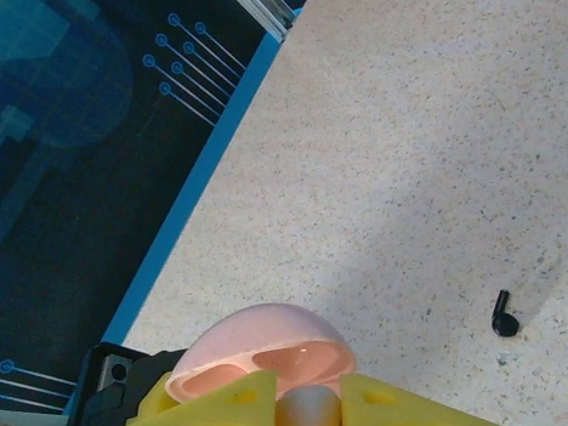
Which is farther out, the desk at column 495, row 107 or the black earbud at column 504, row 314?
The desk
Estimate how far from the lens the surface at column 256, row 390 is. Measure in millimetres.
81 millimeters
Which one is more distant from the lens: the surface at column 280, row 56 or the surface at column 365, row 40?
The surface at column 280, row 56
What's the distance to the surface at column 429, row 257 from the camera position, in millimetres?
370 millimeters
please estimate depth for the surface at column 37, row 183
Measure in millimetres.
616 millimeters
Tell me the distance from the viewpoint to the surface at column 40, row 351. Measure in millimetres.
640 millimeters
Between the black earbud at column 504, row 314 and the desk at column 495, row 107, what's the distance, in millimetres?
186 millimeters
